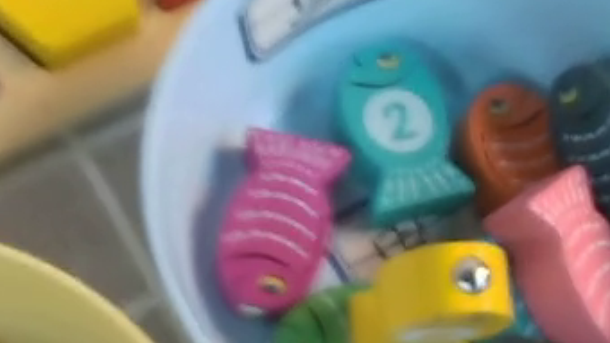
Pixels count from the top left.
1. Find the true width of the pink fish @ <275, 225>. (in centimetres) Roughly is fine. Leave out the unit.
2
2. What's the real length of the pink fish @ <275, 225>, longest dimension (centimetres)? Roughly is fine. Leave out the unit.
4
3. What's the range from the camera to the pink fish @ <275, 225> (centimetres)? Roughly is fine. Leave out the unit.
23
